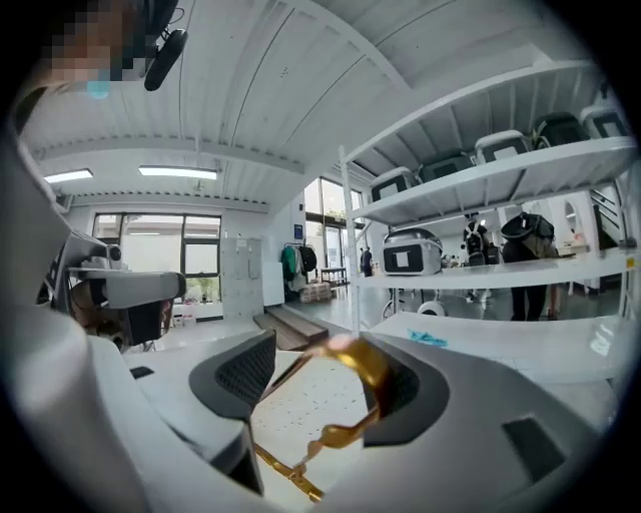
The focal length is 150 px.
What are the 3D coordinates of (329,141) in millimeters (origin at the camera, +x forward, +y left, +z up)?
(1825, -132, 1596)

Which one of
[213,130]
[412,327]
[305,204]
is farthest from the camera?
[305,204]

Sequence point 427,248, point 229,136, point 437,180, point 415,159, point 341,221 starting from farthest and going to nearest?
point 341,221 → point 229,136 → point 415,159 → point 427,248 → point 437,180

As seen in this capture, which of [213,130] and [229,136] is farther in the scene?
[229,136]

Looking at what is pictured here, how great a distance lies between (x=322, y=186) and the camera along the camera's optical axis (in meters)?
4.801

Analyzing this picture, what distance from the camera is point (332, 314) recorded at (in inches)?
91.80

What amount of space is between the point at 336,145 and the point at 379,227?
408.1 cm

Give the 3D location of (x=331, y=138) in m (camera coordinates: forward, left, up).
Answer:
(1.774, -0.157, 1.607)

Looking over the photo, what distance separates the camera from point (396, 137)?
0.719 meters

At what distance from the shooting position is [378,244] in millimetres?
5261

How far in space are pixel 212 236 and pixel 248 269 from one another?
1233 mm

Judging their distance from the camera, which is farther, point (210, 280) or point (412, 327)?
point (210, 280)

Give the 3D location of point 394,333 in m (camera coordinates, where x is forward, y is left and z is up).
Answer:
(0.763, -0.428, -0.446)

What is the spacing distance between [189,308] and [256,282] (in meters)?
1.524

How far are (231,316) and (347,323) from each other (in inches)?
95.27

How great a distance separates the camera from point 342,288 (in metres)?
3.897

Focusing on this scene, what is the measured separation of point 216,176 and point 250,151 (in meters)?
0.601

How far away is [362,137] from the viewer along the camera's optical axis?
152.0 cm

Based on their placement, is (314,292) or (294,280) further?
(294,280)

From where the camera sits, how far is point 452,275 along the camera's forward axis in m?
0.542

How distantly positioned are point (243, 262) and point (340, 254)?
9.484 ft

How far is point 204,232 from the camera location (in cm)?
304.4

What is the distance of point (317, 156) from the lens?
2070 millimetres
